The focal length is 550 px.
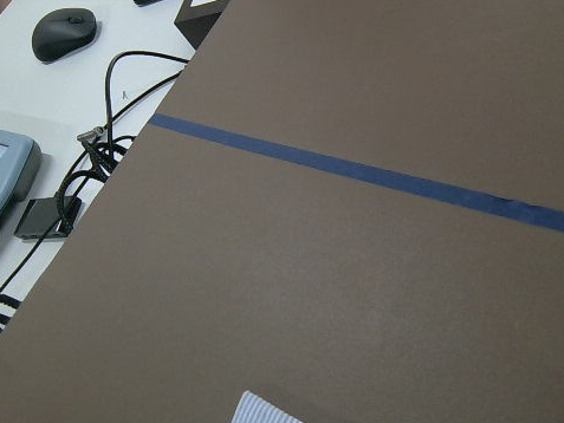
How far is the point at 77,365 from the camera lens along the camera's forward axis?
325mm

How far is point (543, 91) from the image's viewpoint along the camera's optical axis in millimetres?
272

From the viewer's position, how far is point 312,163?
0.321 m

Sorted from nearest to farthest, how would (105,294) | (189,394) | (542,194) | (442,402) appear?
(442,402) < (542,194) < (189,394) < (105,294)

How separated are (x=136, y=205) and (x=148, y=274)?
60 mm

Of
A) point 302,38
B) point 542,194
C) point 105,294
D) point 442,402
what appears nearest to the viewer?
point 442,402

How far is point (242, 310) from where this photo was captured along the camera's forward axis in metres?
0.291

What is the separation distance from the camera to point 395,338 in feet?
0.801

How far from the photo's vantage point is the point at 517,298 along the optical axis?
0.747ft

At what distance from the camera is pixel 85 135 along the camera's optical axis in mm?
641

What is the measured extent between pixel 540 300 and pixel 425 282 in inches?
1.98

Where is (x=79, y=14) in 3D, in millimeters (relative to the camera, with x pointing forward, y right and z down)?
(768, -277, -271)

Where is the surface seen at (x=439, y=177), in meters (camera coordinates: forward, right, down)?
(0.275, 0.080, -0.017)

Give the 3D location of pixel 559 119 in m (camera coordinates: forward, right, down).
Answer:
(0.260, 0.135, -0.045)

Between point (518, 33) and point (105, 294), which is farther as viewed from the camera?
point (105, 294)

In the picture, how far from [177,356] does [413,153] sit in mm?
167

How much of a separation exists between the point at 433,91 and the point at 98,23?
62.0 cm

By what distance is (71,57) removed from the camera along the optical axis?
76.6cm

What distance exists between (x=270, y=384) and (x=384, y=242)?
8.9cm

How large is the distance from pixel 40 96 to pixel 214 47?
423mm

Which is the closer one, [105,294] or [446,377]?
[446,377]

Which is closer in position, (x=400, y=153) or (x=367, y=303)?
(x=367, y=303)

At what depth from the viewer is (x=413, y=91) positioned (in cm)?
31.3
